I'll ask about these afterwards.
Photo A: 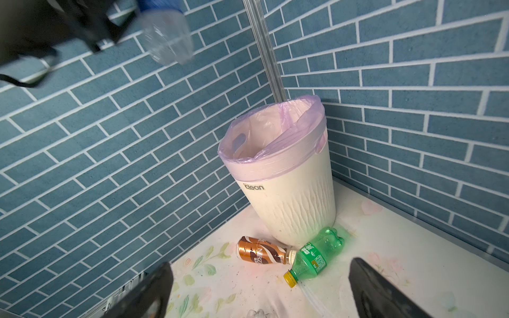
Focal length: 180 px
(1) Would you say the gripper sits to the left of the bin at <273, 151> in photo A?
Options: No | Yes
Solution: Yes
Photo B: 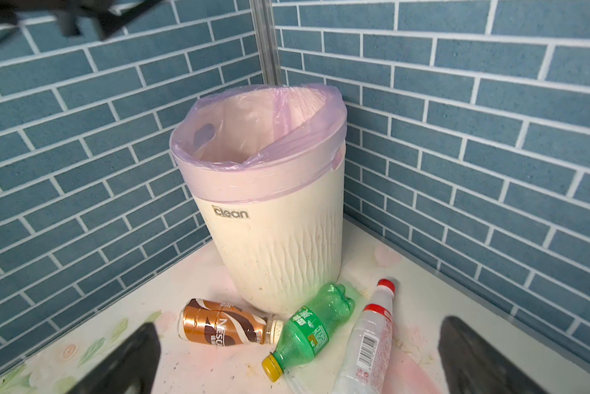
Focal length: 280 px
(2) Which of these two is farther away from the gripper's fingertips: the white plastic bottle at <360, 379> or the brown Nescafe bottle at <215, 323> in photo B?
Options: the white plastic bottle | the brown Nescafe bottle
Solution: the brown Nescafe bottle
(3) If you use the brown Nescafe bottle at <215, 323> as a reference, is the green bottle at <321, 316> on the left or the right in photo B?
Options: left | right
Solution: right
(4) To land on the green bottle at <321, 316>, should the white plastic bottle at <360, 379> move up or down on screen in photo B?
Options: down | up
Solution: up
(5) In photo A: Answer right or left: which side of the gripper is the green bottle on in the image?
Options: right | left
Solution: right
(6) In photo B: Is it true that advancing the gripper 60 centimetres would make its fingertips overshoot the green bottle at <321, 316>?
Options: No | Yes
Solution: Yes
